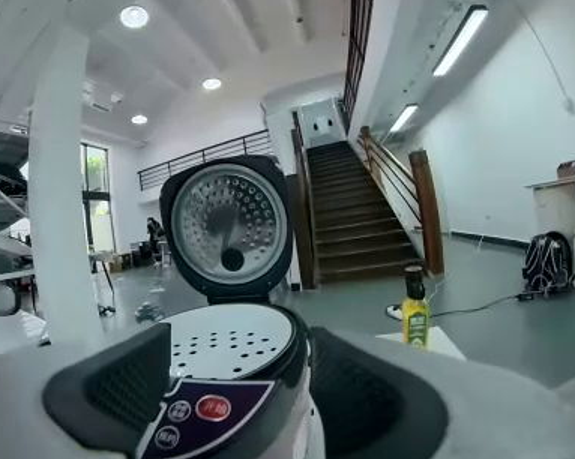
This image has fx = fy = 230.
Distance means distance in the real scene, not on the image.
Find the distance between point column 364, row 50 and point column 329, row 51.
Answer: 350 cm
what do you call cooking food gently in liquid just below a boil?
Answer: simmering
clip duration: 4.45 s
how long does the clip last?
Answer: the clip lasts 4.45 seconds.
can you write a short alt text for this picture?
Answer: an open rice cooker in front of a gripper, with a staircase behind it.
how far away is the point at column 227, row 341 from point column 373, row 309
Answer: 175 cm
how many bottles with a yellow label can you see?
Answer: just one
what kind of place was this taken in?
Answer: a big indoor room with white walls
